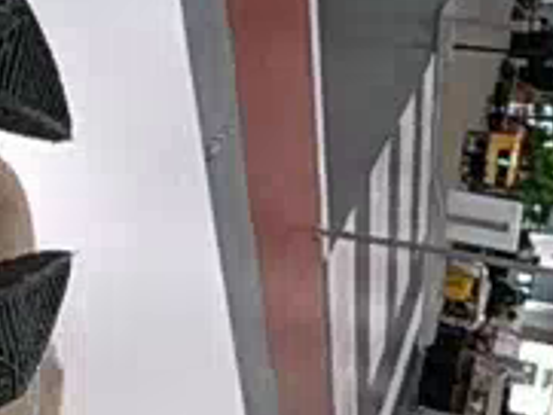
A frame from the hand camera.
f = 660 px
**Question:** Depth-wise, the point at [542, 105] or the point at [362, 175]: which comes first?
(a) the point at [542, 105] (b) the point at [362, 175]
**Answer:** (b)

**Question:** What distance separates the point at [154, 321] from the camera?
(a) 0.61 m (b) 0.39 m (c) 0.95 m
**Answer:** (a)

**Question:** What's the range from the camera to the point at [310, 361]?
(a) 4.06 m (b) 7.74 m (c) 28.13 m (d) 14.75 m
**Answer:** (a)

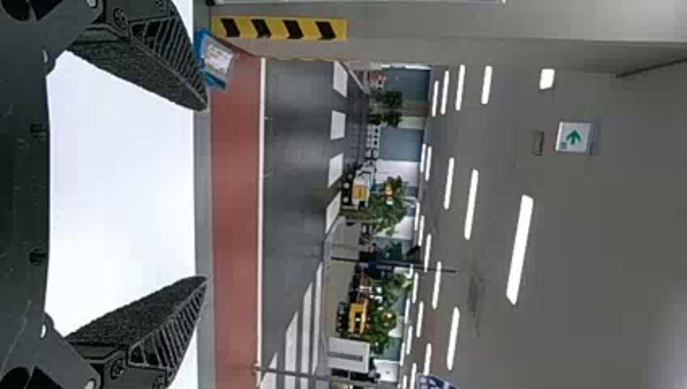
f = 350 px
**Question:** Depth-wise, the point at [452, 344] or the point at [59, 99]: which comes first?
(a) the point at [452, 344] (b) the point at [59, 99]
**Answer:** (b)

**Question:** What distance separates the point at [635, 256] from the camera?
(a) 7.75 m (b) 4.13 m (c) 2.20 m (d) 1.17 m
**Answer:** (c)

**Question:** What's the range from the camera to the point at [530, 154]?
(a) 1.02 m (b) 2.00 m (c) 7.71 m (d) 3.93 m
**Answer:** (d)

